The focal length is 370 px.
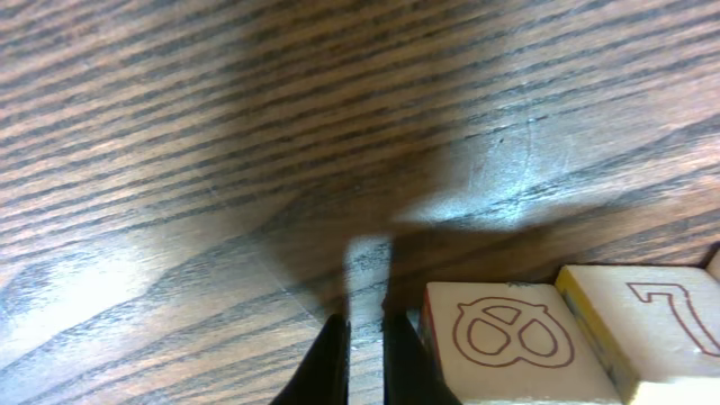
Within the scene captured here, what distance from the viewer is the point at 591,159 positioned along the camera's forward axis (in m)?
0.069

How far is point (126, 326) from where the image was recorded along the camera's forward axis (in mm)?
101

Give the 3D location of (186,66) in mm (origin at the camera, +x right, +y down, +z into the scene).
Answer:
(-30, -23, 63)

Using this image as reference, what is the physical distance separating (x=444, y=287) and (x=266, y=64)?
61mm

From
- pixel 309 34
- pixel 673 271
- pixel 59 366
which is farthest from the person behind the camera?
pixel 59 366

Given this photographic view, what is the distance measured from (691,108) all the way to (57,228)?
0.429 feet

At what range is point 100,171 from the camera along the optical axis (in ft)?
0.244

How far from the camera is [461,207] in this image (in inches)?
2.98

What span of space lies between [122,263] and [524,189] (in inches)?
3.69

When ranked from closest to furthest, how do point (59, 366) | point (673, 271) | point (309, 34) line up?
1. point (309, 34)
2. point (673, 271)
3. point (59, 366)

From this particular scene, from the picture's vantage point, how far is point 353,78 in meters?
0.063

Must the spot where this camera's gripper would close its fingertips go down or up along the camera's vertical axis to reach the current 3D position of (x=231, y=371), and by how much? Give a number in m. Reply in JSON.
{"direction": "down", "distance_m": 0.018}

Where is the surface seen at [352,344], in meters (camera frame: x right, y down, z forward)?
(-0.002, 0.039, 0.101)

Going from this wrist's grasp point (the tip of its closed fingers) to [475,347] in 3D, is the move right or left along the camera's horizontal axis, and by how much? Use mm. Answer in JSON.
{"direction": "right", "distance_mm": 24}

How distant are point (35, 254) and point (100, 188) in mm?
30

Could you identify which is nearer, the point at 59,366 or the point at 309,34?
the point at 309,34

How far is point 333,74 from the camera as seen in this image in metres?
0.062

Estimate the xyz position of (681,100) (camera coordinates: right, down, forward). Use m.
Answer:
(0.055, -0.018, 0.062)

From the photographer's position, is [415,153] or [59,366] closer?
[415,153]

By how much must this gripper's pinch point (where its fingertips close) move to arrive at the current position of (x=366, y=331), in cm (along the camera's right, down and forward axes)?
(0.2, 0.1, 0.3)

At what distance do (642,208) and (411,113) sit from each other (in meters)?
0.053

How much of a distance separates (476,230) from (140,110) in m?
0.071

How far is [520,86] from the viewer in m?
0.062

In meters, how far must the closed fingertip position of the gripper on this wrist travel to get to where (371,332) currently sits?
0.005

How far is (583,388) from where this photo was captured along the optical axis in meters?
0.065

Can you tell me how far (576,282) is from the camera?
0.258 ft
